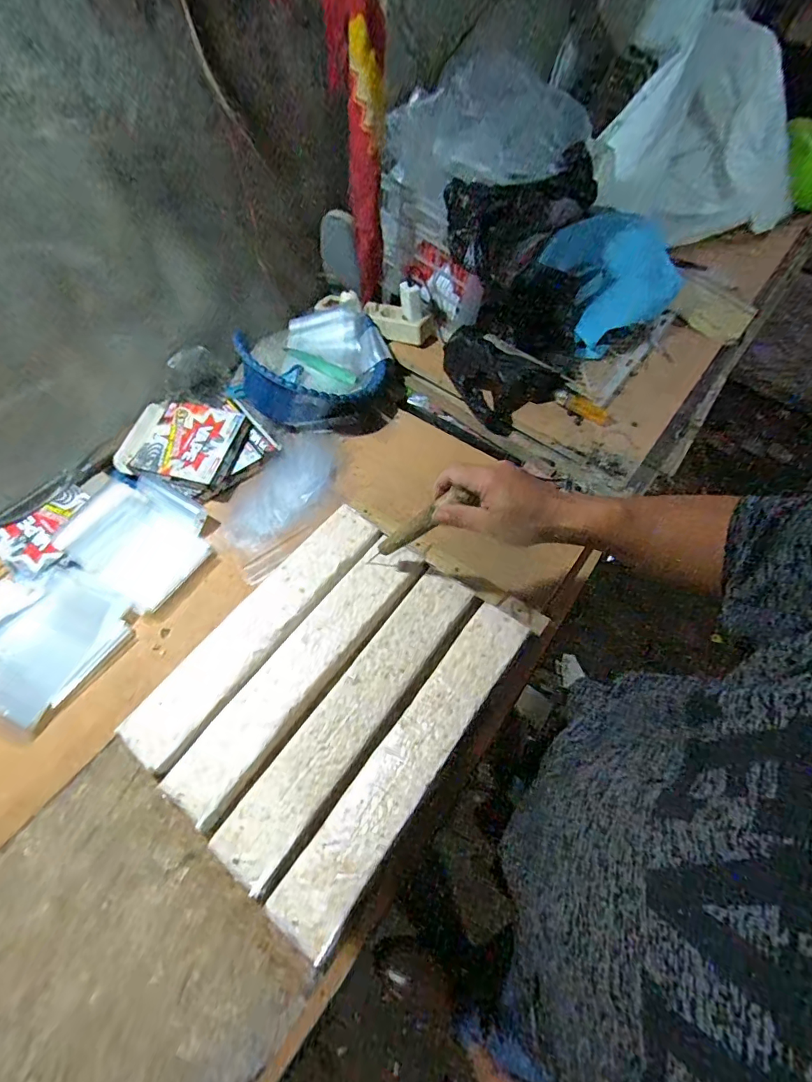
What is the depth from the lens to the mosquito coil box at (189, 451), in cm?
75.4
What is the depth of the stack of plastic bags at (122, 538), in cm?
67.8
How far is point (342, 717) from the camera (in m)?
0.51
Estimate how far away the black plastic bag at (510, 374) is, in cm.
82.0
